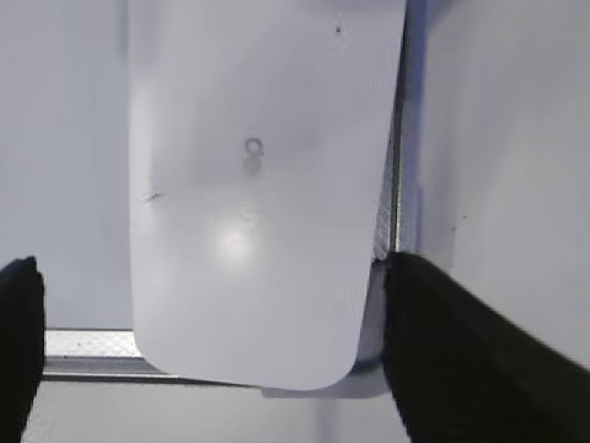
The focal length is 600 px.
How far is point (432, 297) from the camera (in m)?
0.10
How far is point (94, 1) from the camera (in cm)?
17.1
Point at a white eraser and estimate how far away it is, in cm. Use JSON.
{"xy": [263, 128], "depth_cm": 13.9}
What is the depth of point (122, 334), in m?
0.20
